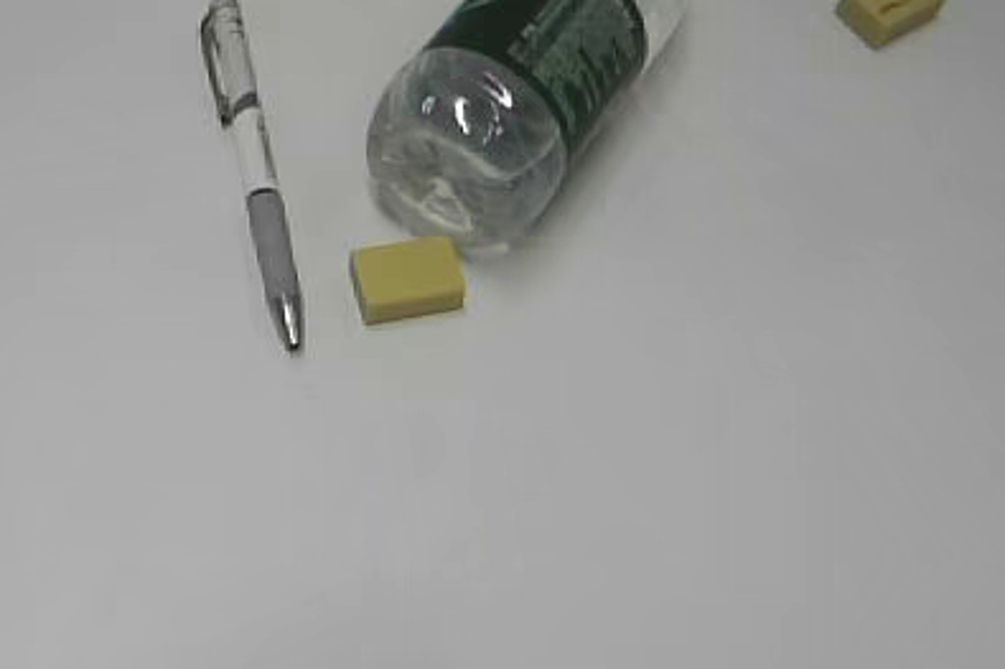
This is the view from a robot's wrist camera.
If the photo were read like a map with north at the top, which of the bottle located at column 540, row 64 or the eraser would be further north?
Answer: the bottle
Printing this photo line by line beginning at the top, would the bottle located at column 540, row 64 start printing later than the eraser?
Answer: no
